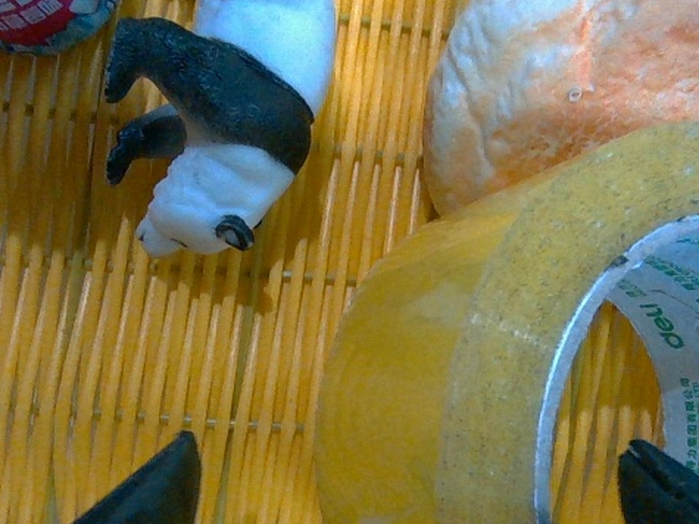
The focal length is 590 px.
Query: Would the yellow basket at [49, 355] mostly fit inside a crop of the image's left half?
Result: yes
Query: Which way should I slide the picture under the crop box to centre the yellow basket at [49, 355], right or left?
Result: right
